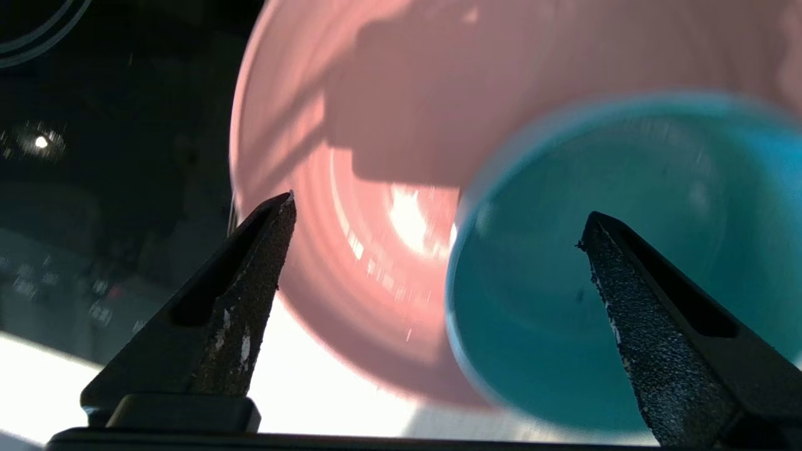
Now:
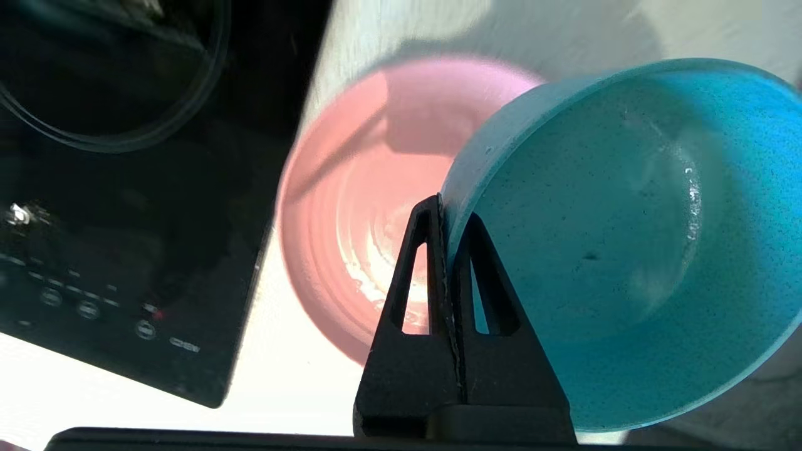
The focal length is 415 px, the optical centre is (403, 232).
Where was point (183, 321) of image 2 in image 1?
[144, 302]
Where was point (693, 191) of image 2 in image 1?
out of view
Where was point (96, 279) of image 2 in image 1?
[24, 251]
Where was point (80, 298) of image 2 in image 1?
[14, 274]
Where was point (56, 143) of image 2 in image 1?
out of view
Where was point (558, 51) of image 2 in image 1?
out of view
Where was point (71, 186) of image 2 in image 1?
out of view
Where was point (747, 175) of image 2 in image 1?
out of view
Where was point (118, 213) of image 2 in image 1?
[30, 162]
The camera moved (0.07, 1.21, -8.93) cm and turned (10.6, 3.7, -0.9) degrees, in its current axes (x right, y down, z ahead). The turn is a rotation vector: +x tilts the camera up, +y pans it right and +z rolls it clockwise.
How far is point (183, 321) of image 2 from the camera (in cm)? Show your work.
In image 1: (144, 302)
Lens distortion: small
Without the rotation = (144, 302) rotated by (-10.6, -3.7, 0.9) degrees = (89, 385)
Parallax in x = 89 − 183 = -94 px
Pixels from centre = 89 − 403 = -314 px
Depth = (focal length × move right − pixels from centre × move ahead) / parallax = (415 × 0.07 − (-314) × (-8.93)) / (-94) = (29.05 − 2804.02) / (-94) = -2774.97 / (-94) = 29.5 cm
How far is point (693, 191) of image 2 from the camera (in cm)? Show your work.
In image 1: out of view, so can't triangulate
Depth by eye ≈ 15.0 cm
